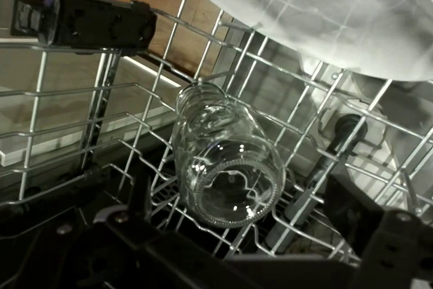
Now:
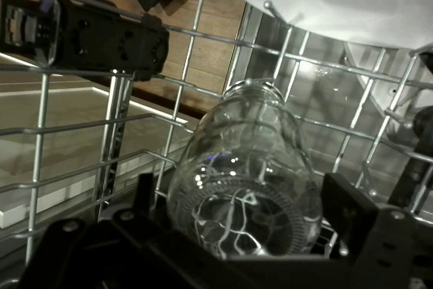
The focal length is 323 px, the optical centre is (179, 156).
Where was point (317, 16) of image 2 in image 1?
[273, 27]
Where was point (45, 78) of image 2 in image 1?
[44, 54]
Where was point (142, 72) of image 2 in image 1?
[128, 50]
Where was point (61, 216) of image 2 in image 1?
[52, 161]
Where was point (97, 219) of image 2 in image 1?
[82, 167]
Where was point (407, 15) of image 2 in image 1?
[333, 40]
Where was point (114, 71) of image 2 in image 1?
[104, 48]
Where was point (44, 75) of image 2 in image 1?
[43, 52]
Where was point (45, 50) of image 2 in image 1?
[45, 34]
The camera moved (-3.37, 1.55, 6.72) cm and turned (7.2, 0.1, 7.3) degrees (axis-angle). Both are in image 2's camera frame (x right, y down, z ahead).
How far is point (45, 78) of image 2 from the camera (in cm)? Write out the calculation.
In image 1: (44, 54)
Lens distortion: small
Corrected for the turn = (44, 54) rotated by (-7.2, -0.1, -7.3) degrees = (38, 114)
Shift in y = 114 − 78 = 36 px
Pixels from centre = 114 − 156 = -42 px
Depth = (focal length × move down − pixels from centre × move ahead) / shift = (323 × 1.55 − (-42) × 6.72) / 36 = (500.65 − (-282.24)) / 36 = 782.89 / 36 = 21.7 cm
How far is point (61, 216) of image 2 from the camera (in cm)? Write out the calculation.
In image 1: (52, 161)
Lens distortion: small
Corrected for the turn = (52, 161) rotated by (-7.2, -0.1, -7.3) degrees = (54, 218)
Shift in x = 54 − 61 = -7 px, too small to triangulate
Depth ≈ 36.9 cm
